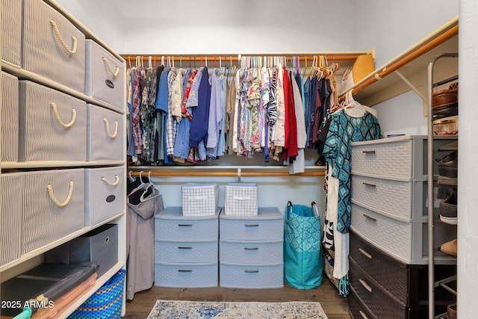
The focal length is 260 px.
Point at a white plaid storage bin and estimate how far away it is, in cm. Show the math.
Position in the image: (199, 199)
Endpoints: (182, 202), (218, 195)
Span in the image = sqrt((218 - 182)^2 + (202 - 195)^2) = 37 px
Physical span: about 30.1 cm
Distance = focal length * physical span / span in the image = 260 * 30.1 / 37 = 211.5 cm
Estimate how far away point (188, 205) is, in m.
2.126
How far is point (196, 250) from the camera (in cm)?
208.2
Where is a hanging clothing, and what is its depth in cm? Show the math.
Position in the image: (343, 155)
Endpoints: (338, 230), (352, 116)
Span in the image = sqrt((352 - 338)^2 + (230 - 116)^2) = 115 px
Physical span: about 80.0 cm
Distance = focal length * physical span / span in the image = 260 * 80.0 / 115 = 180.9 cm
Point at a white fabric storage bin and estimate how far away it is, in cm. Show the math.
Position in the image: (51, 206)
Endpoints: (26, 252), (69, 169)
Span in the image = sqrt((69 - 26)^2 + (252 - 169)^2) = 93 px
Physical span: about 42.4 cm
Distance = focal length * physical span / span in the image = 260 * 42.4 / 93 = 118.5 cm
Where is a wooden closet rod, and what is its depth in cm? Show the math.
Position in the image: (237, 59)
Endpoints: (125, 57), (373, 52)
Span in the image = sqrt((373 - 125)^2 + (57 - 52)^2) = 248 px
Physical span: about 211.4 cm
Distance = focal length * physical span / span in the image = 260 * 211.4 / 248 = 221.6 cm
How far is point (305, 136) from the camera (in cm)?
204.5
